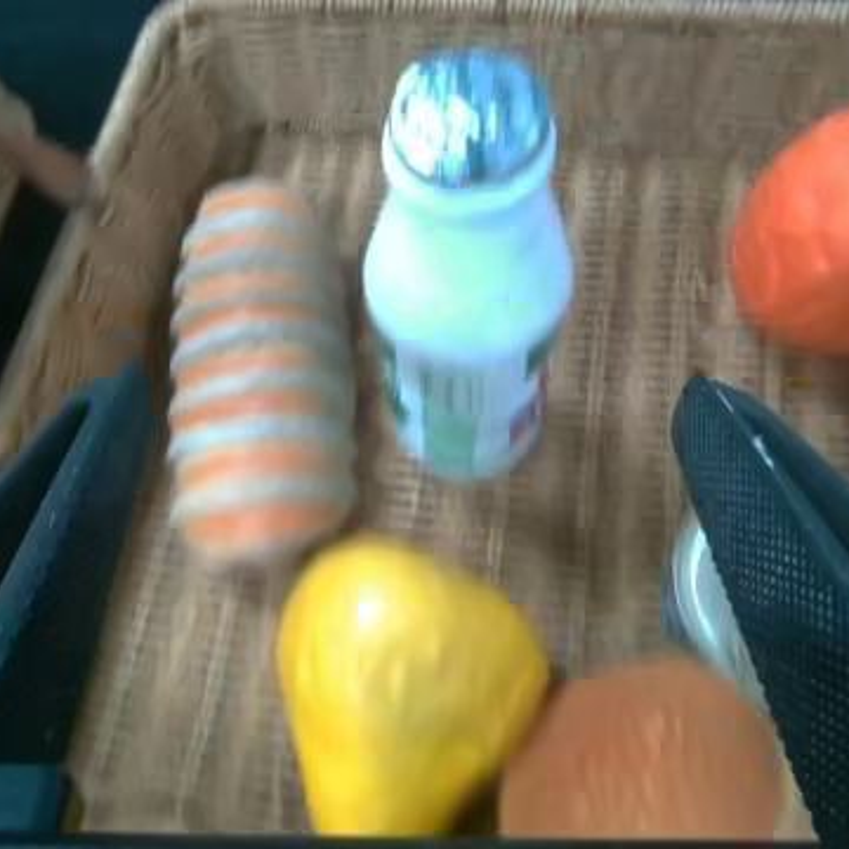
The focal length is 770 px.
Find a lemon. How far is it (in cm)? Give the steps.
Position in the image: (413, 659)
Opposite edges: (279, 646), (504, 758)
Apparent span = √((504 - 279)² + (758 - 646)²) = 251 px
Actual span ≈ 6.5 cm
Distance = focal length × actual span / apparent span = 770 × 6.5 / 251 = 19.9 cm
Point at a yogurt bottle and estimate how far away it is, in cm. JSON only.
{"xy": [470, 255], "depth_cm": 15.7}
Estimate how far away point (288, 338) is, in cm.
25.6
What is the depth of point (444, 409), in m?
0.210
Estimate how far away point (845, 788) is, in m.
0.084
